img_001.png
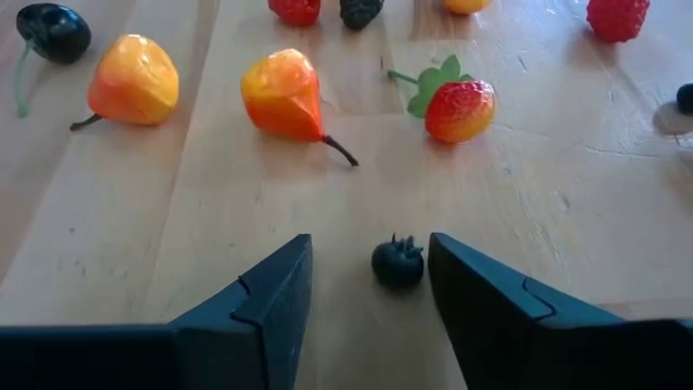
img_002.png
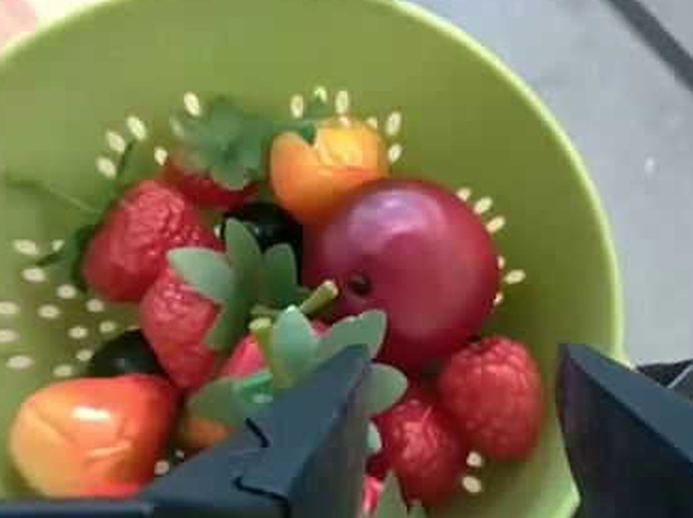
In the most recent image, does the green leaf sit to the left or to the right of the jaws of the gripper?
left

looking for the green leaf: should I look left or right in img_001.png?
right

